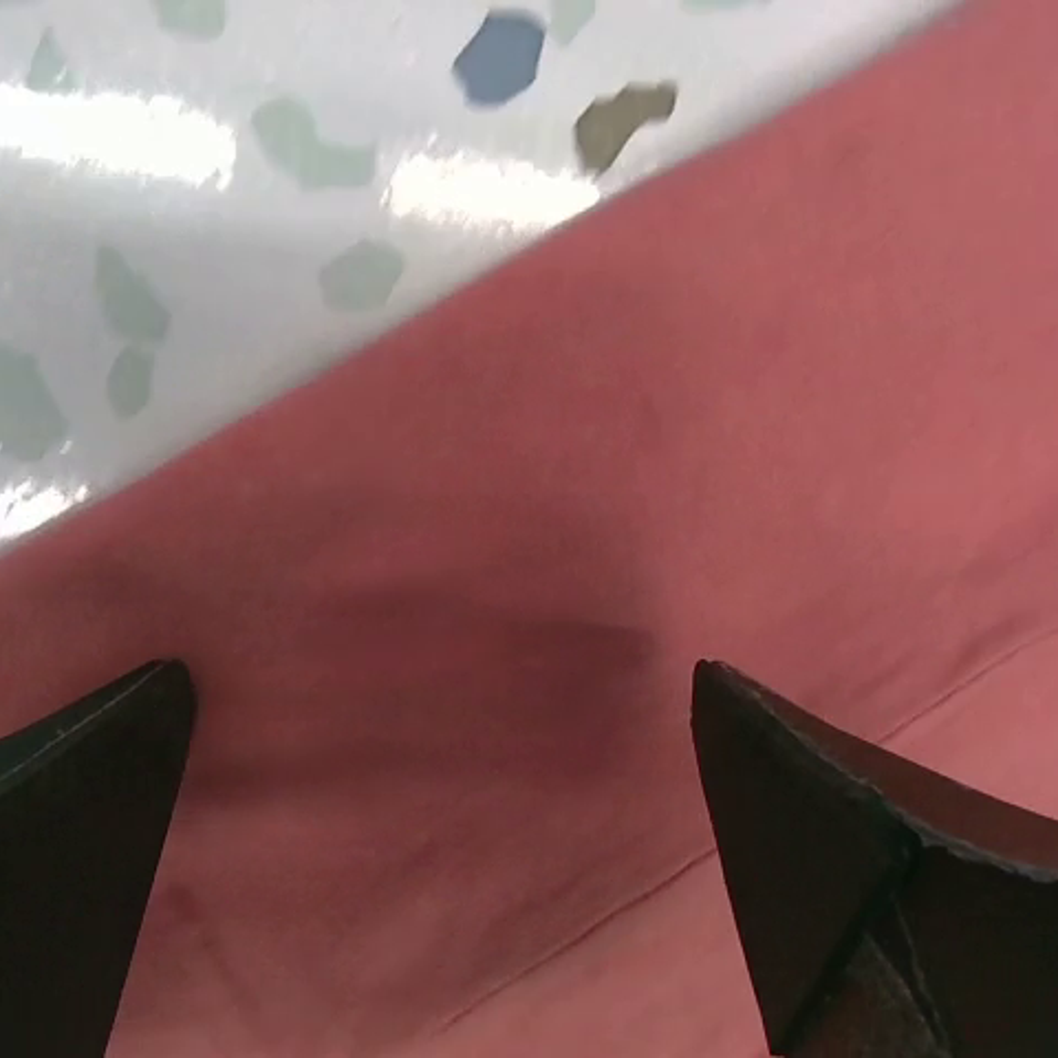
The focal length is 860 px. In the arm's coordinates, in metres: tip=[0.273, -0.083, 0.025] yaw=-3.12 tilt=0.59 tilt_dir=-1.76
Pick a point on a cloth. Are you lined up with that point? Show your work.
Cloth: at (816, 419)
Spot straight below the gripper: (433, 655)
Gap right in the picture ≈ 0.074 m
Gap up in the picture ≈ 0.041 m
Picture right, in the arm's axes = (cos(yaw), sin(yaw)) = (cos(-3.12), sin(-3.12)) = (-1.000, -0.022)
Picture up, in the arm's axes = (-sin(yaw), cos(yaw)) = (0.022, -1.000)
Move = gap right × picture right + gap up × picture up = 0.074 × (-1.000, -0.022) + 0.041 × (0.022, -1.000) = (-0.073, -0.043) m
Target = tip + move = (0.273, -0.083) + (-0.073, -0.043) = (0.200, -0.126) m
Length of the move = √((-0.073)² + (-0.043)²) = 0.085 m
Lined up (within 0.02 m)? 0.085 ≥ 0.02, so no
